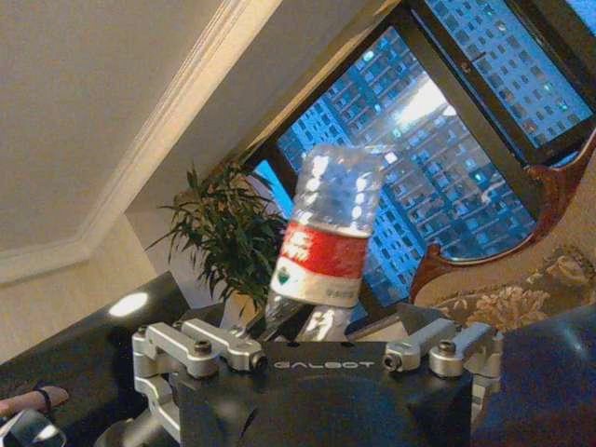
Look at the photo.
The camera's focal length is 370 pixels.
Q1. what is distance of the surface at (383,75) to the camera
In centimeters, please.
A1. 249.3

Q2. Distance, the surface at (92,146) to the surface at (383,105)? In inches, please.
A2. 75.1

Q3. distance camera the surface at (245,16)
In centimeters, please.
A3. 177.1

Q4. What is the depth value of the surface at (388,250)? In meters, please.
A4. 2.742

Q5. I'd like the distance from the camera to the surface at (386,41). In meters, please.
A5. 2.433

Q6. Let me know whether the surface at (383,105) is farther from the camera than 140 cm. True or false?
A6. True

